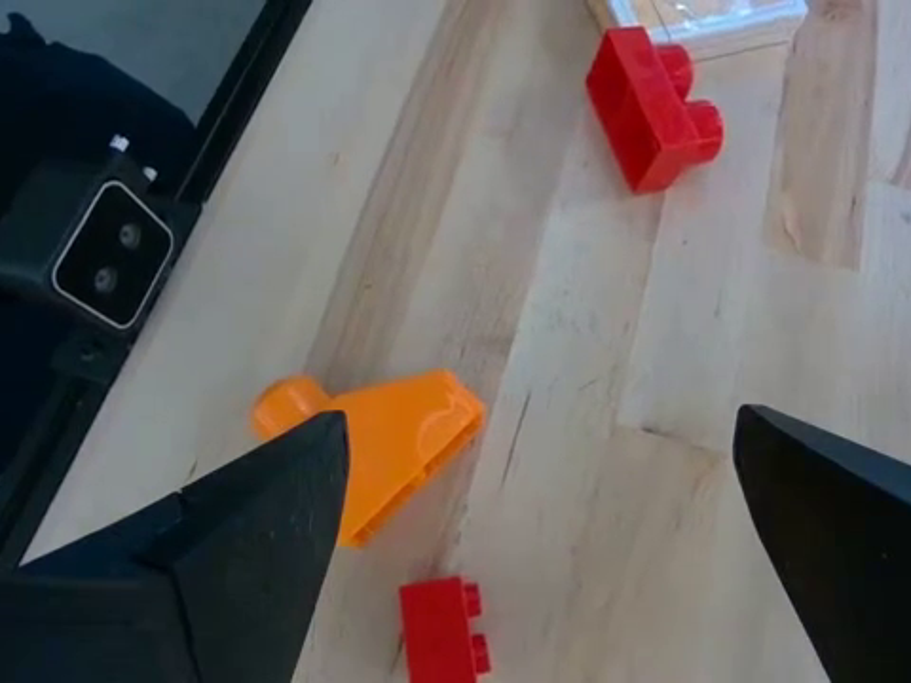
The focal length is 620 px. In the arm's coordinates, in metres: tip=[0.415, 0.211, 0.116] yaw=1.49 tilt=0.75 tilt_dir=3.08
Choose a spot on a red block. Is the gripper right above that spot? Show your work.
Red block: pixel (663, 129)
Spot straight below the gripper: (534, 519)
Error right in the picture ~ 0.053 m
Error up in the picture ~ 0.147 m
Picture right, in the arm's axes = (cos(yaw), sin(yaw)) = (cos(1.49), sin(1.49)) = (0.081, 0.997)
Picture up, in the arm's axes = (-sin(yaw), cos(yaw)) = (-0.997, 0.081)
Move = error right * picture right + error up * picture up = 0.053 * (0.081, 0.997) + 0.147 * (-0.997, 0.081) = (-0.142, 0.065) m
New position = tip + move = (0.415, 0.211) + (-0.142, 0.065) = (0.273, 0.276) m
Distance to move = sqrt((-0.142)**2 + 0.065**2) = 0.156 m
Lined up (within 0.02 m)? 0.156 >= 0.02, so no
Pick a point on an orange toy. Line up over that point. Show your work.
Orange toy: pixel (414, 418)
Spot straight below the gripper: (534, 519)
Error right in the picture ~ -0.039 m
Error up in the picture ~ 0.029 m
Picture right, in the arm's axes = (cos(yaw), sin(yaw)) = (cos(1.49), sin(1.49)) = (0.081, 0.997)
Picture up, in the arm's axes = (-sin(yaw), cos(yaw)) = (-0.997, 0.081)
Move = error right * picture right + error up * picture up = -0.039 * (0.081, 0.997) + 0.029 * (-0.997, 0.081) = (-0.032, -0.037) m
New position = tip + move = (0.415, 0.211) + (-0.032, -0.037) = (0.383, 0.174) m
Distance to move = sqrt((-0.032)**2 + (-0.037)**2) = 0.049 m
Lined up before the move (within 0.02 m)? 0.049 >= 0.02, so no
